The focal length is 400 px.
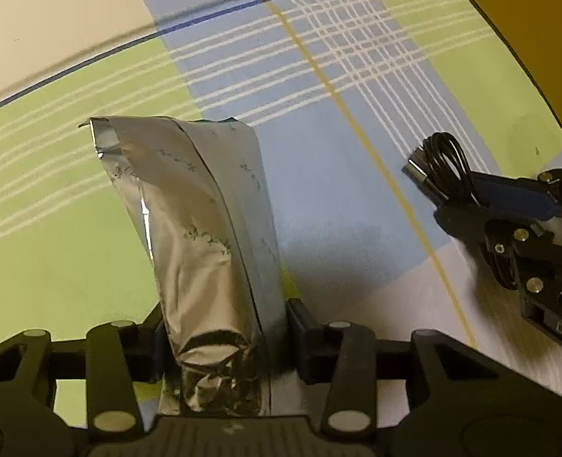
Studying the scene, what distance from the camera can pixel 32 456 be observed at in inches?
1.78

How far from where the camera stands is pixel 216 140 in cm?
12.4

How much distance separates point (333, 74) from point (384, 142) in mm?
46

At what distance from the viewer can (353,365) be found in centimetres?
8.4

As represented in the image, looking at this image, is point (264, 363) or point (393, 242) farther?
point (393, 242)

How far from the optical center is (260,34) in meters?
0.20

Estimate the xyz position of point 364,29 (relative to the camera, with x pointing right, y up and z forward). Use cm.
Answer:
(5.3, 12.0, 22.0)

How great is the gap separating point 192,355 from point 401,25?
0.755 feet

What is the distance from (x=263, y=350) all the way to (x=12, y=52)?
0.21m

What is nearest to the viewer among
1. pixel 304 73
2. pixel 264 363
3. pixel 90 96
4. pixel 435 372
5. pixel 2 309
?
pixel 435 372

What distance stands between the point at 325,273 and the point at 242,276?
79 millimetres

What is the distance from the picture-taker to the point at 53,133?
0.17m

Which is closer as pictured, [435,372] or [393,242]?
[435,372]

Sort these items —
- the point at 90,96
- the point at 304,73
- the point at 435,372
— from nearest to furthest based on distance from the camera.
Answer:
the point at 435,372 < the point at 90,96 < the point at 304,73

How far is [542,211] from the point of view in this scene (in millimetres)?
161

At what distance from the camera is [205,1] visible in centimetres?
20.3

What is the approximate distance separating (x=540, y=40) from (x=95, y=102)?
0.934 ft

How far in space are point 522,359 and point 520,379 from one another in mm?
159

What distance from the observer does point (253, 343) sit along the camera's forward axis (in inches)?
4.17

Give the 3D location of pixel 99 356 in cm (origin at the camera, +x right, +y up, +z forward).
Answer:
(-4.0, -2.9, 7.9)

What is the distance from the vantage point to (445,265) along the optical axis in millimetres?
194

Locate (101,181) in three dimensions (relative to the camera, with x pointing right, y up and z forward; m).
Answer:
(-0.083, 0.022, 0.172)

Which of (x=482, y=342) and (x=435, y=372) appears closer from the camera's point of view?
(x=435, y=372)
